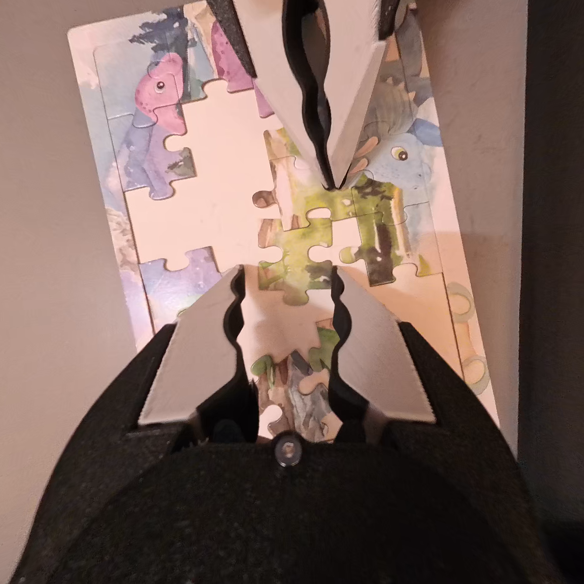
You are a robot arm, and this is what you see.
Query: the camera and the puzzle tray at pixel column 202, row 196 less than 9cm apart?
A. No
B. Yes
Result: A
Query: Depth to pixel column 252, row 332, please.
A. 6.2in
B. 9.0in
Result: A
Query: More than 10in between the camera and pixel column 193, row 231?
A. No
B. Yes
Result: A
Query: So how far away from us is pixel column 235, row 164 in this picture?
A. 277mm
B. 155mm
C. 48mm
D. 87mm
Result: B
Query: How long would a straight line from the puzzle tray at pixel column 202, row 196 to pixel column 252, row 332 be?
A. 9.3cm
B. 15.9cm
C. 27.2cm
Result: A
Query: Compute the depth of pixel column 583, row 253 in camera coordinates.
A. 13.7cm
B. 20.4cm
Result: A
